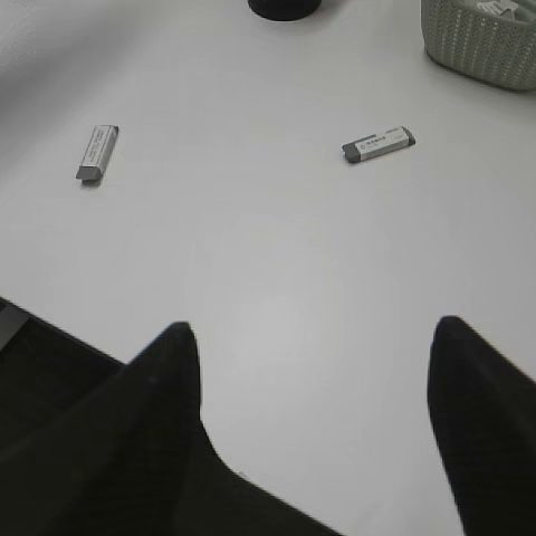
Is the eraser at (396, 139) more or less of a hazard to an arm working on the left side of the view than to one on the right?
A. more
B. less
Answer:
B. less
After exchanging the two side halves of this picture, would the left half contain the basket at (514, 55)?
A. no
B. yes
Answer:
B. yes
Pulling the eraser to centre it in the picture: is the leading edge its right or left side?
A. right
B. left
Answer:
B. left
